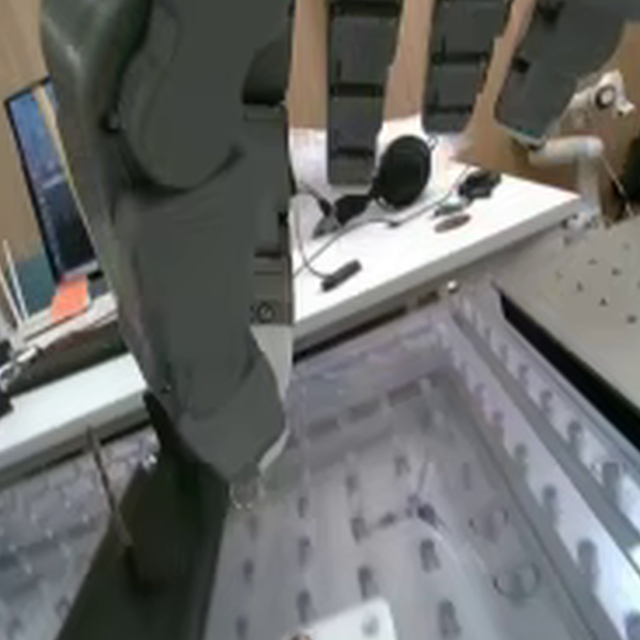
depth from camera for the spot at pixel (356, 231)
Looks like 89.9 cm.
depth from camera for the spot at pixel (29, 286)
Looks like 243.9 cm.
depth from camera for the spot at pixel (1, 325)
Looks like 114.3 cm.
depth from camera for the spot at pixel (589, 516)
Looks like 16.7 cm.
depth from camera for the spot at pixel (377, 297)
Looks like 63.7 cm.
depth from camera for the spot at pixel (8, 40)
Looks like 250.7 cm.
